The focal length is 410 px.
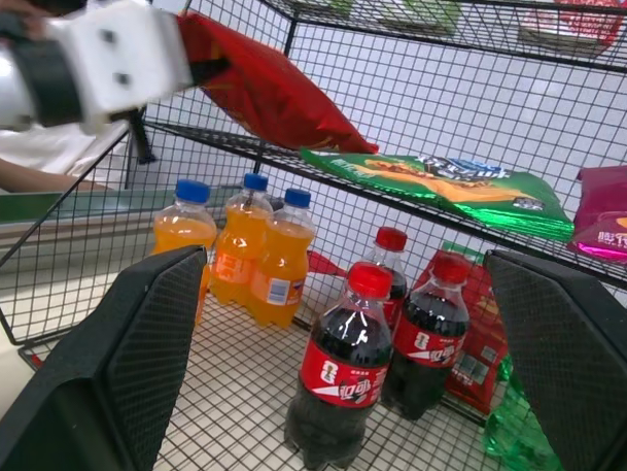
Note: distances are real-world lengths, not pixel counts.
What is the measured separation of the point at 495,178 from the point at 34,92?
11.60 inches

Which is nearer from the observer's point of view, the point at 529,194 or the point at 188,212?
the point at 529,194

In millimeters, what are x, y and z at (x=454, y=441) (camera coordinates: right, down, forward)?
(130, 189, 371)

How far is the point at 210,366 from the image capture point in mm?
380

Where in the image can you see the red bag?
(264, 90)

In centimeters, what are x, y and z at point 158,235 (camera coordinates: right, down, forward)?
(-13.8, 0.0, 35.7)

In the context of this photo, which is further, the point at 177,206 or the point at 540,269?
the point at 177,206

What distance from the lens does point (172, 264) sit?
0.081 m

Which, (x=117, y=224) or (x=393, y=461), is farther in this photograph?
(x=117, y=224)

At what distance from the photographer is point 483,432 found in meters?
0.394

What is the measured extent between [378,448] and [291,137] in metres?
0.264

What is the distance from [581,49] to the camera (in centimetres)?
37.0

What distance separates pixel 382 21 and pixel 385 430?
0.442 metres

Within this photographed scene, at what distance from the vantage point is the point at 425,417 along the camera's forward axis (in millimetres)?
393

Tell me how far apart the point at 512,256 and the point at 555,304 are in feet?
0.065

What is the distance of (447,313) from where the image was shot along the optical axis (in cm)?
35.0

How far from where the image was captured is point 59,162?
33.58 inches

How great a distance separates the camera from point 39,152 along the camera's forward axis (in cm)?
82.4
